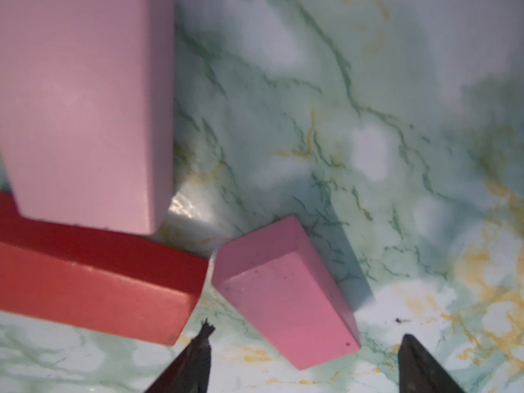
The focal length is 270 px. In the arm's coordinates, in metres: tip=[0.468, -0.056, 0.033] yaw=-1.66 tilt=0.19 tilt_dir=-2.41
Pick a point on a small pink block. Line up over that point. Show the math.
Small pink block: at (285, 290)
Where the gripper would land: (299, 341)
Offset right in the image ≈ -0.004 m
Offset up in the image ≈ 0.027 m
Image right, in the arm's axes = (cos(yaw), sin(yaw)) = (cos(-1.66), sin(-1.66)) = (-0.089, -0.996)
Image up, in the arm's axes = (-sin(yaw), cos(yaw)) = (0.996, -0.089)
Move = offset right × image right + offset up × image up = -0.004 × (-0.089, -0.996) + 0.027 × (0.996, -0.089) = (0.027, 0.002) m
Target = tip + move = (0.468, -0.056) + (0.027, 0.002) = (0.495, -0.054) m
Distance to move = √(0.027² + 0.002²) = 0.027 m
Already lined up (within 0.02 m)? 0.027 ≥ 0.02, so no
